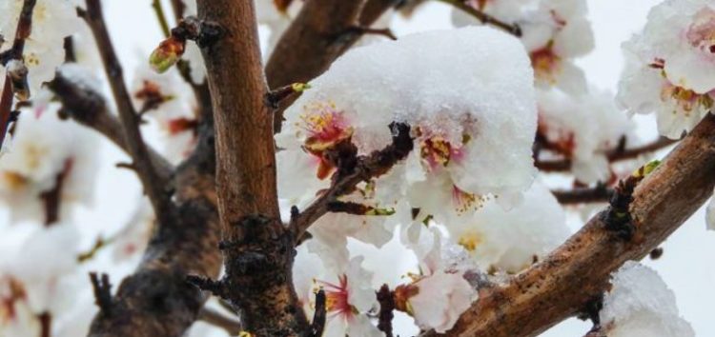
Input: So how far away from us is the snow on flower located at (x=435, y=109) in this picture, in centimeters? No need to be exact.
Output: Close to 39 centimeters.
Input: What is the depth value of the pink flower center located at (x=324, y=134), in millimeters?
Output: 391 millimeters.
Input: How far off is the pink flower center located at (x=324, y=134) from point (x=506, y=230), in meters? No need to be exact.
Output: Estimated: 0.15 meters.
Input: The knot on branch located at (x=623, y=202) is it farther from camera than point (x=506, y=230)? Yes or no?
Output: No
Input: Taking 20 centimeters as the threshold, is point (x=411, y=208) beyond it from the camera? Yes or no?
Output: Yes
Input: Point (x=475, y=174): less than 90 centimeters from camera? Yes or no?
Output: Yes
